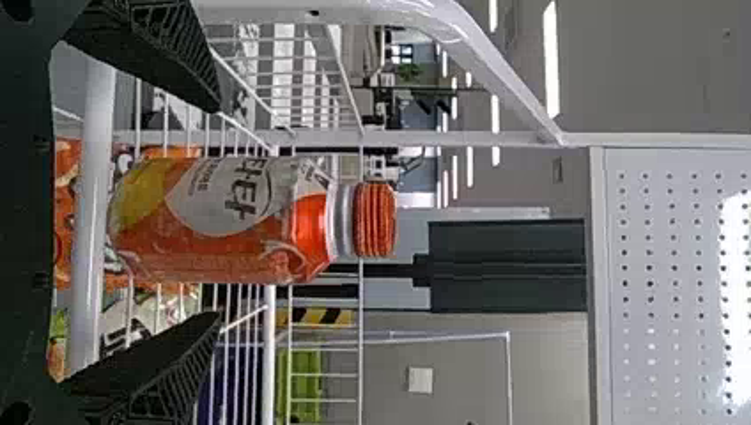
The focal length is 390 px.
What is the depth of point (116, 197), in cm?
17.6
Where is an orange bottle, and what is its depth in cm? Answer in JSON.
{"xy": [222, 220], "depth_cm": 16.7}
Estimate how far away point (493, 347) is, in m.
1.970
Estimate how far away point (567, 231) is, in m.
1.362
